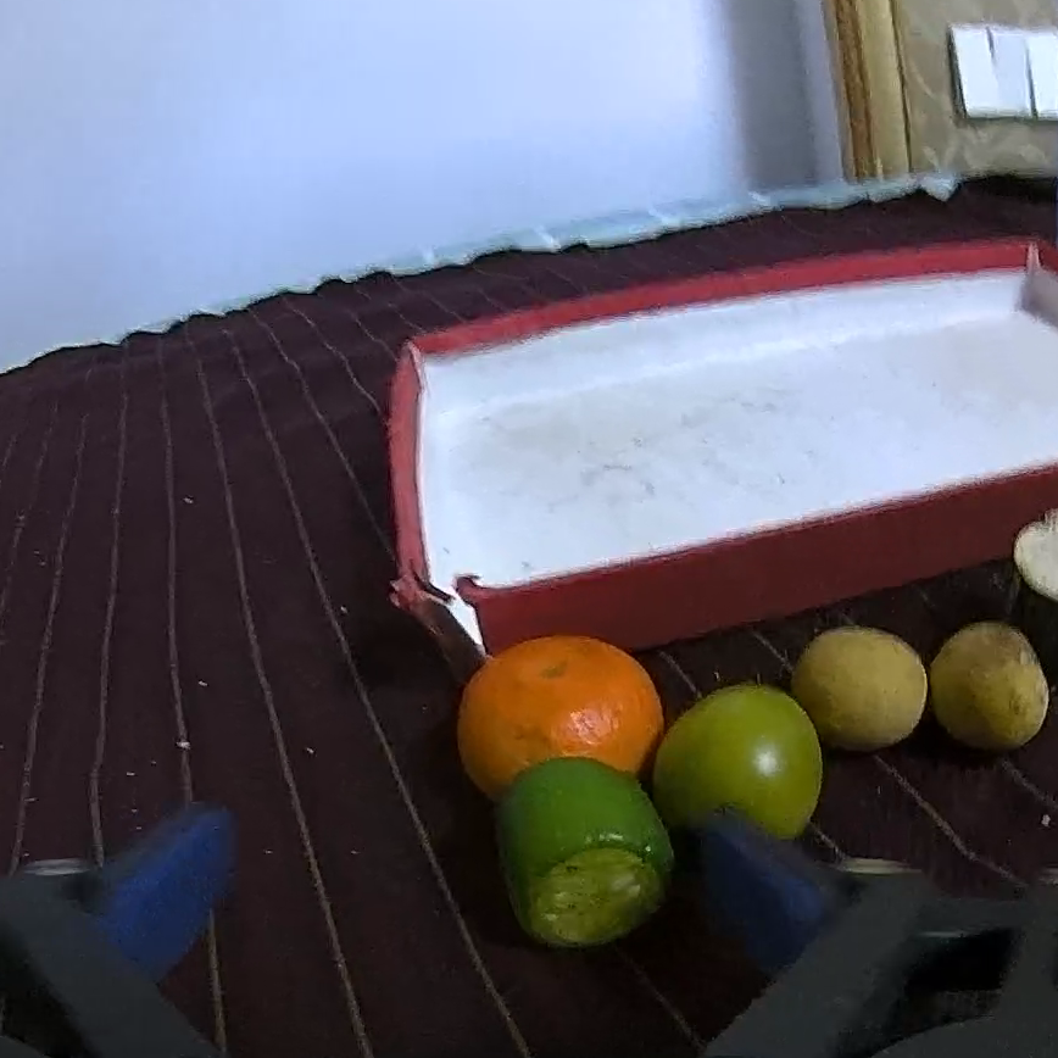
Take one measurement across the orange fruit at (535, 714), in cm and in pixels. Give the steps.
Physical size ≈ 4.2 cm
Endpoints: (457, 726), (658, 696)
Size in pixels = √((658 − 457)² + (726 − 696)²) = 203 px
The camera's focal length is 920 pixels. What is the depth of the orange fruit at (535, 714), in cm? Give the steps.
Depth = focal length × physical size ÷ size in pixels = 920 × 4.2 ÷ 203 = 19.0 cm
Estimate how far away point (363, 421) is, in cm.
39.9
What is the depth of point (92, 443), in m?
0.456
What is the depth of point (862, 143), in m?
0.736
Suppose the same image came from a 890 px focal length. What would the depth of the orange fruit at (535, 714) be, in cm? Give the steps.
Depth = focal length × physical size ÷ size in pixels = 890 × 4.2 ÷ 203 = 18.4 cm
